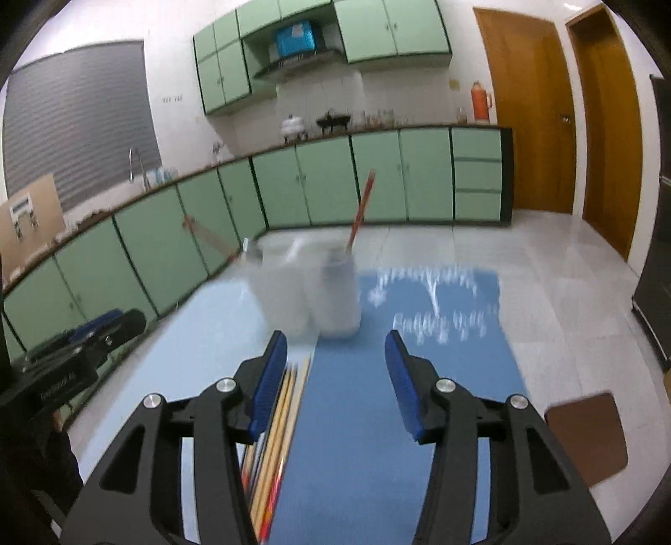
Operator: Which one is closer up, the spot at <472, 179> or the holder at <310, 289>?
Robot: The holder at <310, 289>
Operator: Which one is closer up, the spot at <323, 309> or the spot at <408, 460>?
Robot: The spot at <408, 460>
Operator: Which one is closer up, the spot at <384, 467> or the spot at <150, 234>?
Robot: The spot at <384, 467>
Operator: Which one is closer up, the spot at <513, 304> or the spot at <223, 165>?
Robot: The spot at <513, 304>
Operator: How far are the holder at <310, 289> and the spot at <513, 304> from each other?
Robot: About 110.8 cm
Operator: How far is the spot at <472, 179> from the spot at <223, 165>?
Robot: About 188.6 cm
